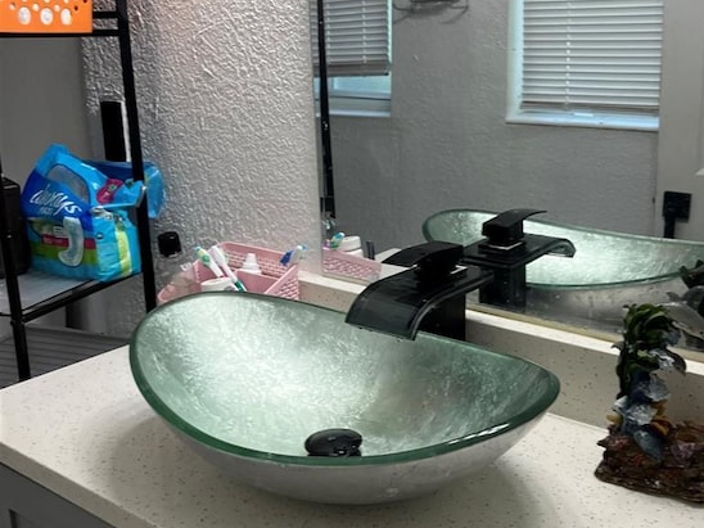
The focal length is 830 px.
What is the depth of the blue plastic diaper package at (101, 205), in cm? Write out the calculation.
Opposite edges: (21, 201), (164, 201)
True size across the view ≈ 25.2 cm
Size in the image = 164 − 21 = 143 px
Depth = focal length × true size / size in the image = 830 × 25.2 / 143 = 146.3 cm
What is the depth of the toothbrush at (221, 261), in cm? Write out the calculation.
Opposite edges: (213, 245), (230, 278)
True size across the view ≈ 6.4 cm
Size in the image = √((230 − 213)² + (278 − 245)²) = 37 px
Depth = focal length × true size / size in the image = 830 × 6.4 / 37 = 143.6 cm
